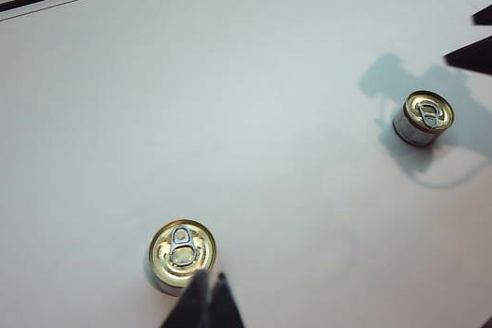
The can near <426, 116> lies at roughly 46.8 centimeters from the camera.
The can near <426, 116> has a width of 6.4 centimeters.
